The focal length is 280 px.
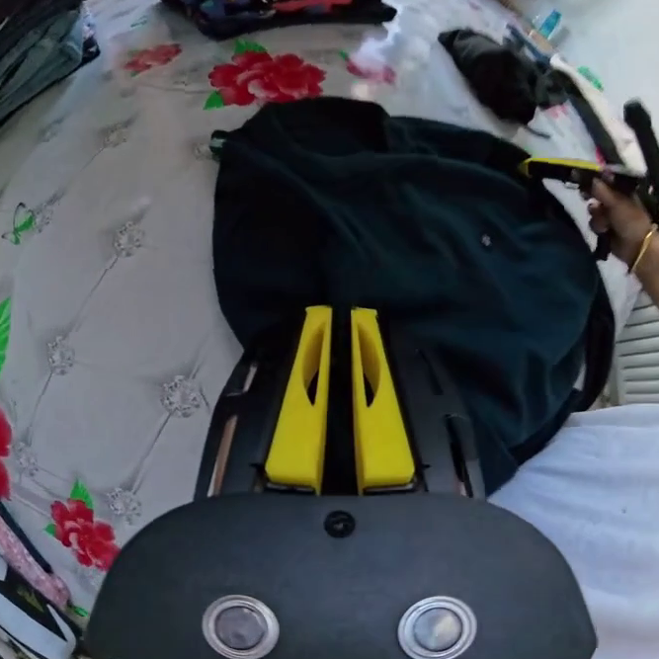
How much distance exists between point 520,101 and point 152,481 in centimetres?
77.1

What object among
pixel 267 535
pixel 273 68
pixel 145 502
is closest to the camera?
pixel 267 535

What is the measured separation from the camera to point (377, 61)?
1.056ft

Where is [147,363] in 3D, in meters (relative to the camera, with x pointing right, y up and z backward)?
(-0.157, -0.031, -0.212)

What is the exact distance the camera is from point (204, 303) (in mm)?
229

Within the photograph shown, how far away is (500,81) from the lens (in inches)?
12.58

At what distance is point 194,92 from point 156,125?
70mm

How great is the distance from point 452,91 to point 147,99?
0.49 m

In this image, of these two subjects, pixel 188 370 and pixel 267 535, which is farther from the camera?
pixel 188 370

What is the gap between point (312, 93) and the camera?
0.28 m

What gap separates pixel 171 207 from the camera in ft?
0.75

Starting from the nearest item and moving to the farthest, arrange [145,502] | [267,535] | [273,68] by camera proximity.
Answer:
[267,535] → [145,502] → [273,68]

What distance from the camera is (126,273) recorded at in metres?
0.21

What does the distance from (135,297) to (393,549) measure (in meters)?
0.26

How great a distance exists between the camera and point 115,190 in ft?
0.70

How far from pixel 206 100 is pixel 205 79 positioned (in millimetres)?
49

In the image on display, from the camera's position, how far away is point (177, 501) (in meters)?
0.20

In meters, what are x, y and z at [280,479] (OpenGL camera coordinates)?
(-0.013, -0.038, -0.064)

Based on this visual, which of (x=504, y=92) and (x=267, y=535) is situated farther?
(x=504, y=92)

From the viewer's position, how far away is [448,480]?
6.0 cm

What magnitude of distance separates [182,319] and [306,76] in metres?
0.36

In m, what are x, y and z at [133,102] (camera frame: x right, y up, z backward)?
(-0.255, 0.277, -0.224)

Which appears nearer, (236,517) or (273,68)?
(236,517)
